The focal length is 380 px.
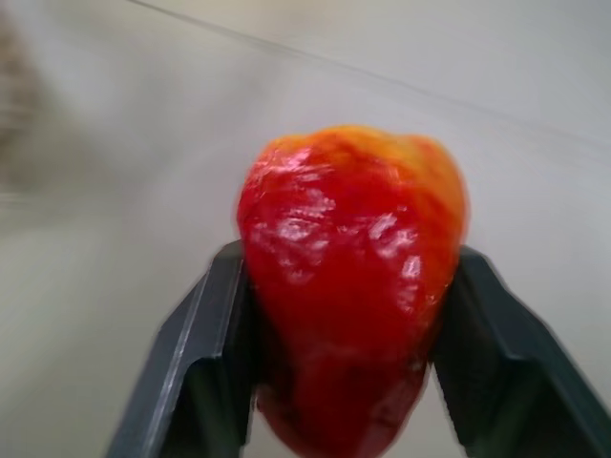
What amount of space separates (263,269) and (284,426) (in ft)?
0.10

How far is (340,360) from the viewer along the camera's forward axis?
6.4 cm

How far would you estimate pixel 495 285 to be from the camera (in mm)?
66

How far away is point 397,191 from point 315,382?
0.04 meters

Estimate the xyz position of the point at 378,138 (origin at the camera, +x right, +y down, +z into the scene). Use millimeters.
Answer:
(15, -18, 75)

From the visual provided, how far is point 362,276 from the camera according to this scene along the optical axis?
0.203 ft

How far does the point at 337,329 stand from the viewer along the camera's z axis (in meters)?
0.06

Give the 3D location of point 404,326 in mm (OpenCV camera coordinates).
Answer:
(17, 16, 63)

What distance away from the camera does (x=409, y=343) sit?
0.07 m

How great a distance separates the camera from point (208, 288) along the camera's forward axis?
6.6cm

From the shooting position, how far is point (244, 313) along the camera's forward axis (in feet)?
0.21

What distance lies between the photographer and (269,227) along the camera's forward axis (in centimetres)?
6.7

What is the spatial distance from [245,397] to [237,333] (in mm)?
13

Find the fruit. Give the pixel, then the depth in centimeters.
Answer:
(353, 277), 6.2 centimeters
